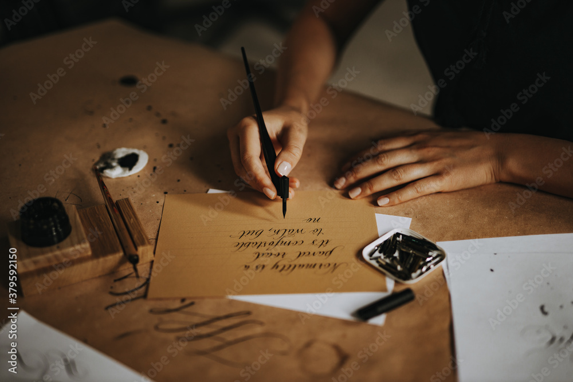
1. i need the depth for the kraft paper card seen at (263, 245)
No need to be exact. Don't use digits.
Forty-seven centimetres.
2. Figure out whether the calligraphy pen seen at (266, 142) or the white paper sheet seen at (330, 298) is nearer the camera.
The white paper sheet.
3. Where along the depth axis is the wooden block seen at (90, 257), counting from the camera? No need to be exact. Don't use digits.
Forty-four centimetres.
